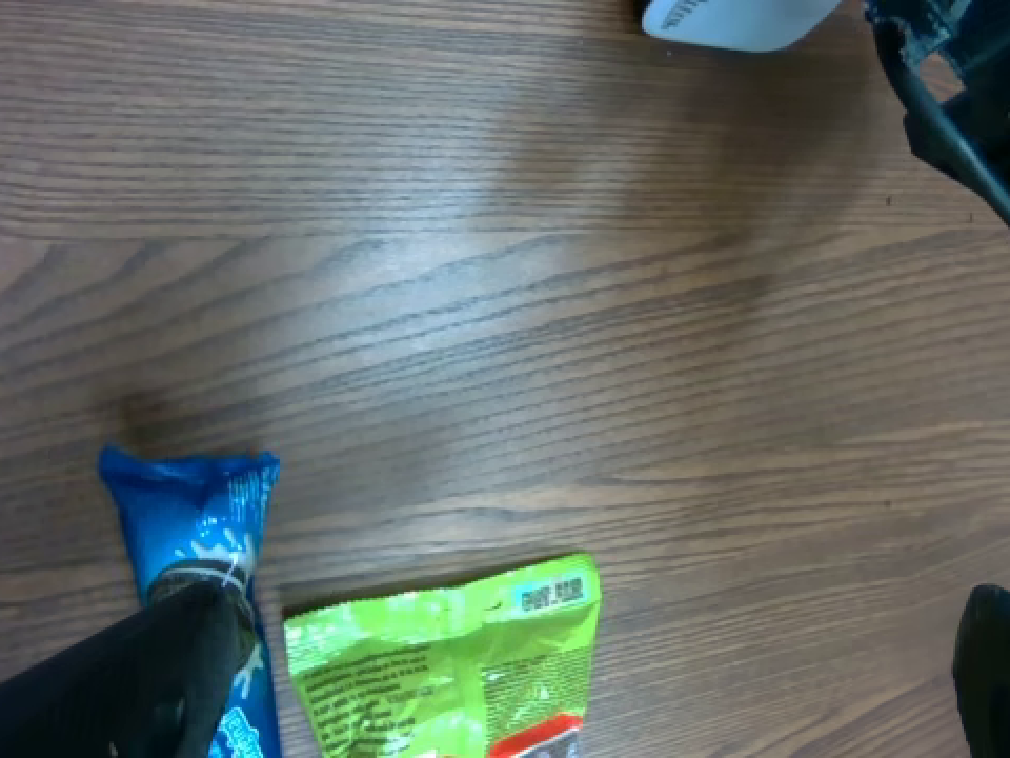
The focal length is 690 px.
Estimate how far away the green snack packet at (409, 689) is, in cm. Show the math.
True span ≈ 13.1 cm
Opposite edges: (308, 711), (590, 652)
Span in the image = √((590 − 308)² + (711 − 652)²) = 288 px
Depth = focal length × true span ÷ span in the image = 690 × 13.1 ÷ 288 = 31.4 cm
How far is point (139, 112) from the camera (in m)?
0.262
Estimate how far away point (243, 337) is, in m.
0.280
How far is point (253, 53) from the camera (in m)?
0.275
